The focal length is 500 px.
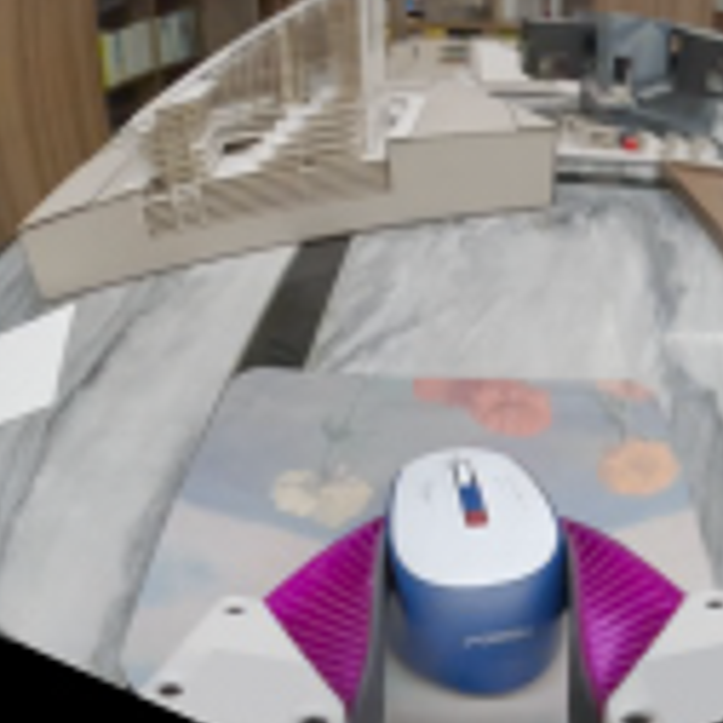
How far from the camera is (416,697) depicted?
158mm

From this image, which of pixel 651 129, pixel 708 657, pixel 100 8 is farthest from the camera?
pixel 100 8

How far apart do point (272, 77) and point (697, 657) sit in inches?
21.98

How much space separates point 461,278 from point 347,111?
0.18 meters

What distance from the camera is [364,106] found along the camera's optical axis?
0.39m

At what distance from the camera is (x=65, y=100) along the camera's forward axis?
1441 mm

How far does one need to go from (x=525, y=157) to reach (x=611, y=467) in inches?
12.78

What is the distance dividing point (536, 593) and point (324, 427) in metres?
0.17

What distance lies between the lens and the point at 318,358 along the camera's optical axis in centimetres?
32.6

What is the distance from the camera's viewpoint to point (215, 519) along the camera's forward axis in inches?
9.27

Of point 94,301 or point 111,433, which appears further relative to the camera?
point 94,301

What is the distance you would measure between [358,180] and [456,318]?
175mm

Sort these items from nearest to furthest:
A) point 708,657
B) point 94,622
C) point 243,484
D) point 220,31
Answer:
point 708,657 < point 94,622 < point 243,484 < point 220,31

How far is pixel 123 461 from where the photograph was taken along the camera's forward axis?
0.890 feet

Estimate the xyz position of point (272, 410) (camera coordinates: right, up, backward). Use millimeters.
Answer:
(-53, -29, -293)

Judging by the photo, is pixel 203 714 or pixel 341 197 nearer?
pixel 203 714

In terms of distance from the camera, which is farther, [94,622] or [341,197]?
[341,197]

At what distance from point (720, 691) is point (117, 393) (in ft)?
1.16

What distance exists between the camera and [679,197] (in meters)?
0.47

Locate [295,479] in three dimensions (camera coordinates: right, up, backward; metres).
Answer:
(-0.035, -0.060, -0.251)

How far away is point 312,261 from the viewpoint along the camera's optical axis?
1.418ft

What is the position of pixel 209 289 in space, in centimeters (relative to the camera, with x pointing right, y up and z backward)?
(-13.2, 5.9, -41.4)

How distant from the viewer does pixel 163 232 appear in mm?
431
